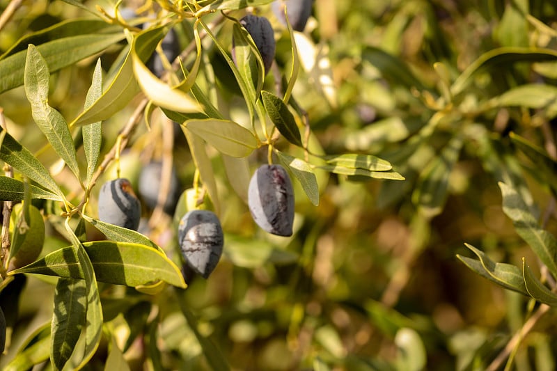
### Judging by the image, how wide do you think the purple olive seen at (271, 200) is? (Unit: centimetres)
about 1.5 centimetres

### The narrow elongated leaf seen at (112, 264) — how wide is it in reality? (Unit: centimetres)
about 1.3 centimetres

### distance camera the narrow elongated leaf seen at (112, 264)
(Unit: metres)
about 0.265 metres

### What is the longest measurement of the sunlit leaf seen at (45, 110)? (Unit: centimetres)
about 4.4 centimetres

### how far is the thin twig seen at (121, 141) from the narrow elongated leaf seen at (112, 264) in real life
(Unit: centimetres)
about 5.5 centimetres

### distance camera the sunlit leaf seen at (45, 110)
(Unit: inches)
about 10.7 inches

